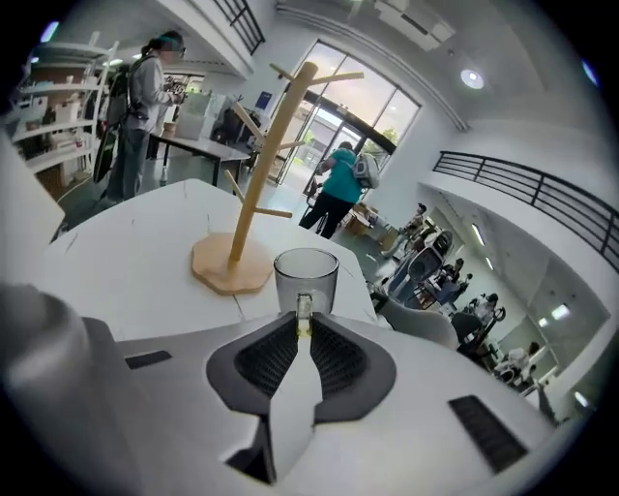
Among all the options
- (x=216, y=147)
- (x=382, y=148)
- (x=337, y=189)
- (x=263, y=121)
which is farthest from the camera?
(x=382, y=148)

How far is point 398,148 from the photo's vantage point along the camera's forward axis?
10.473 ft

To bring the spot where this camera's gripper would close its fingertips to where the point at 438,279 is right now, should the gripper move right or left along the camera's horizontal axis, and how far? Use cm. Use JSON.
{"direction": "right", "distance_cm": 278.1}

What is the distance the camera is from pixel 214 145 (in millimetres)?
1179

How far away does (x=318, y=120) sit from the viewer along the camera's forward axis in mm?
3209

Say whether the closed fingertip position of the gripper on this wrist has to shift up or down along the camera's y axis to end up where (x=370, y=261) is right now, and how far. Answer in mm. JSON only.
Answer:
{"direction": "down", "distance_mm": 332}

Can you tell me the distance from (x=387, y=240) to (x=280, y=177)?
3.563m

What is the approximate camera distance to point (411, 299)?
8.160 feet

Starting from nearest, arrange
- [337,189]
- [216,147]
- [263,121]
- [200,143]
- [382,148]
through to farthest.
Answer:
[200,143] → [216,147] → [337,189] → [263,121] → [382,148]

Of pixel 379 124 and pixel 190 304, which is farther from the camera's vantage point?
pixel 379 124

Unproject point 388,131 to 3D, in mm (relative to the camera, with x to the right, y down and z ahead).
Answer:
(2271, -3105, 3150)

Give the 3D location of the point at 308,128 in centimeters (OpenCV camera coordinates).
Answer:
(4.5, -308.0, 333.0)

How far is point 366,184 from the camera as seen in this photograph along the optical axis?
1.537 meters

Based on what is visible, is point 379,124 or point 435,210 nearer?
point 379,124

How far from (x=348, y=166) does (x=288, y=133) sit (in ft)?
9.831

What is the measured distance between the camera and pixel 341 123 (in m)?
3.205

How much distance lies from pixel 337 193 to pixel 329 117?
10.347ft

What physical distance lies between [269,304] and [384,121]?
493.1cm

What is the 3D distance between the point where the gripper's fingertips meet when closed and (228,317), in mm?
152

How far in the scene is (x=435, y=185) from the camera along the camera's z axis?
10.128ft

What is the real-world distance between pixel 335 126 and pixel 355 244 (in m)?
3.187

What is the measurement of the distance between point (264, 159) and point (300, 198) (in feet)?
12.827

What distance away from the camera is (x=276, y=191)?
3.514m

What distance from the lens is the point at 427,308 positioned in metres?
2.317

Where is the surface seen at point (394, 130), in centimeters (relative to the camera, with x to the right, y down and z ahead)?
(244.5, -314.9, 310.6)

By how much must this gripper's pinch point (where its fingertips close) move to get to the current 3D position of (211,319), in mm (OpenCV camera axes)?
(-131, 57, 70)
